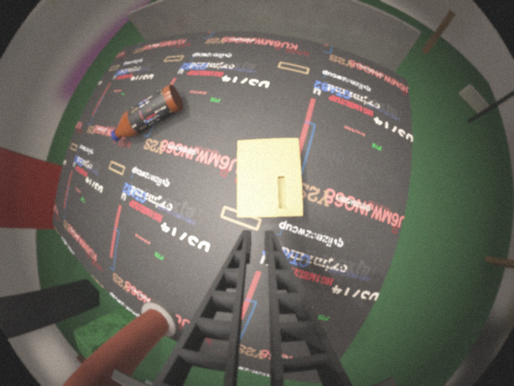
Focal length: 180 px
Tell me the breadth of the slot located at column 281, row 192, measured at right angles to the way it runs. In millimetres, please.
approx. 11 mm
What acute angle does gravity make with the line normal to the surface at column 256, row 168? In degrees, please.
approx. 0°
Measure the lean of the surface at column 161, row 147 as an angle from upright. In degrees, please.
approx. 90°
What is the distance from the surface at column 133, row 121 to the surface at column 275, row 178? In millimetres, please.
approx. 309 mm
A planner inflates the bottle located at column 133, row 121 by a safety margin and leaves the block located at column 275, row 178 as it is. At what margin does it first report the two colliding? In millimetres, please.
approx. 153 mm
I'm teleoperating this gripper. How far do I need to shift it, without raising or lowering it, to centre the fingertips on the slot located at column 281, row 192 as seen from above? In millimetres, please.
approx. 56 mm
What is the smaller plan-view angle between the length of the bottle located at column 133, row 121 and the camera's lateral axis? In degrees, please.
approx. 19°
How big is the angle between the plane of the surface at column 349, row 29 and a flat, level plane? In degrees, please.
approx. 90°
